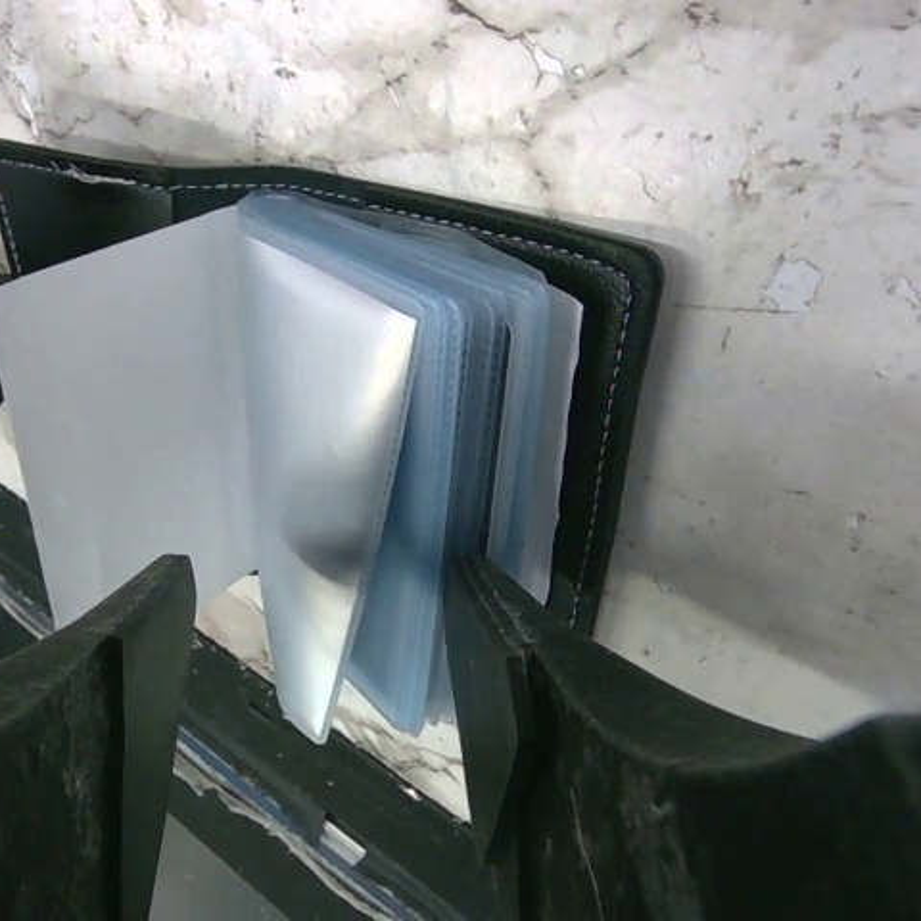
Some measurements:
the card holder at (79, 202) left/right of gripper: Left
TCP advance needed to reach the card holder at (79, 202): 0.097 m
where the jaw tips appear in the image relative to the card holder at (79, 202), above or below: Below
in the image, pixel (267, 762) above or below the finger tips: Below
